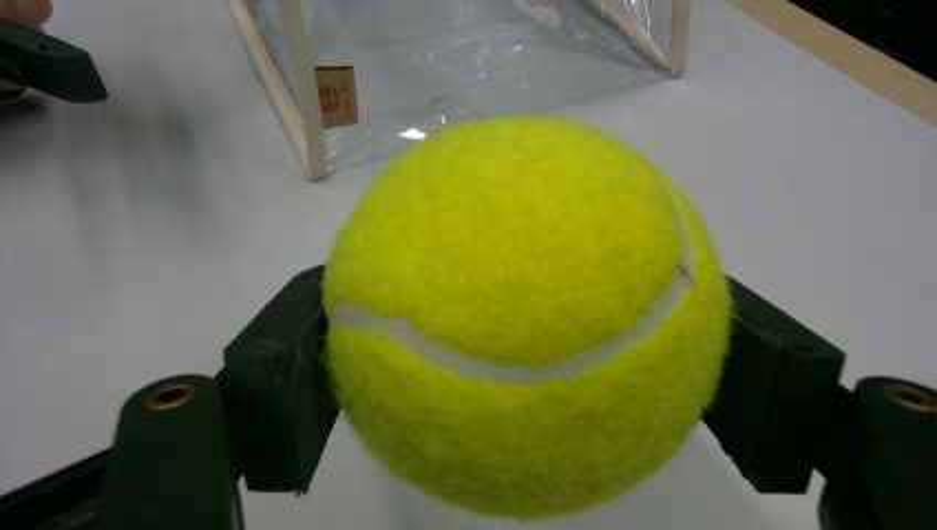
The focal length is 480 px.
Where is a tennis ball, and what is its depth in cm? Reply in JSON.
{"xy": [524, 288], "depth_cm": 5.9}
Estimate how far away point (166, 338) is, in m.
0.20
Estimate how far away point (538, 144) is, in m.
0.07
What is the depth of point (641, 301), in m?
0.06
